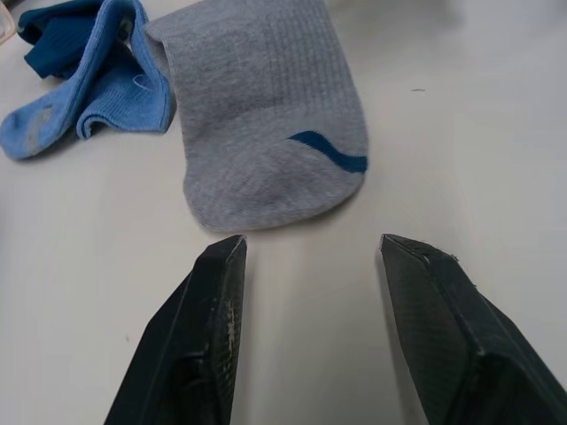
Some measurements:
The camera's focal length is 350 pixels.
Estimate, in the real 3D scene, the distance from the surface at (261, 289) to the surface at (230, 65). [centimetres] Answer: Approx. 9.7 centimetres
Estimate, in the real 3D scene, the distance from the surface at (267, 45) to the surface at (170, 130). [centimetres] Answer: Approx. 7.5 centimetres
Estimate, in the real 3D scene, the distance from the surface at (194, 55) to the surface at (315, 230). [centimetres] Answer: Approx. 9.5 centimetres
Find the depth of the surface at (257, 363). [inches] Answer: Approx. 4.1 inches
